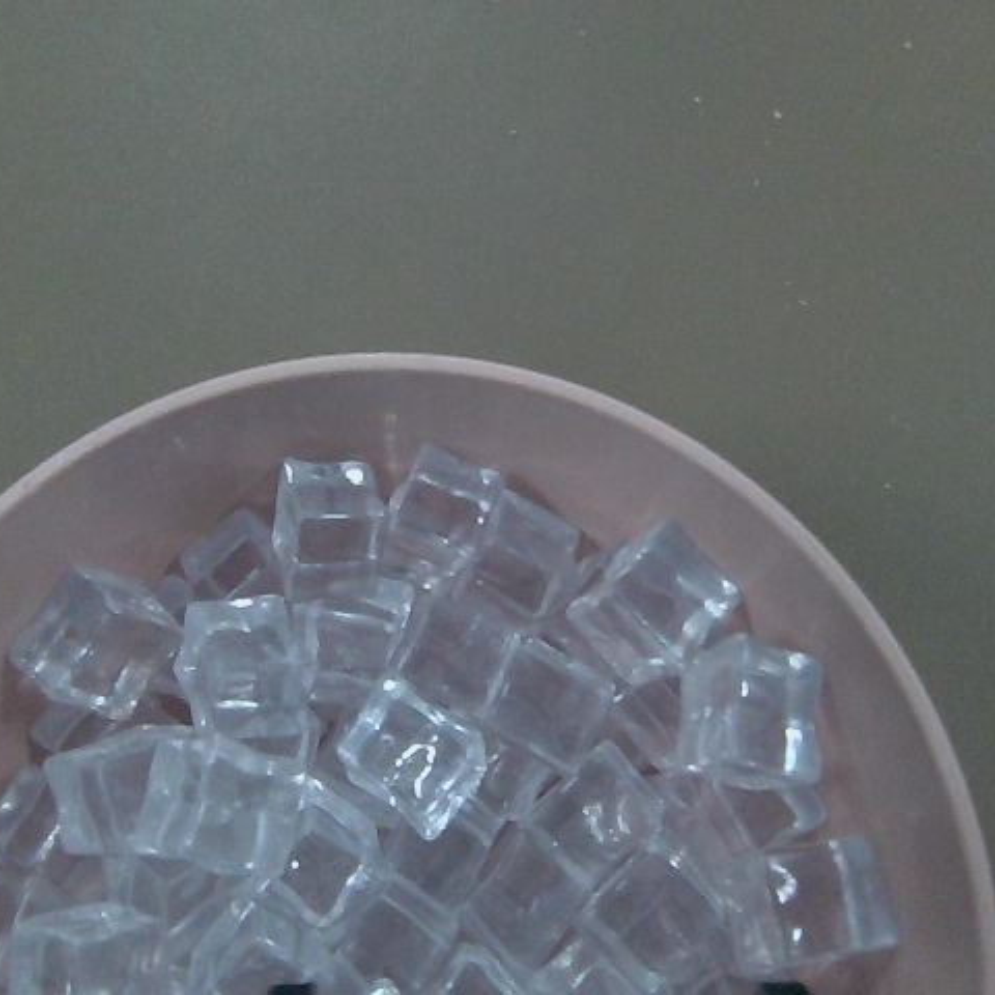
From the image, the width of the ice @ (100, 637) is estimated at 26 mm.
In this image, the depth of the ice @ (100, 637) is roughly 190 mm.
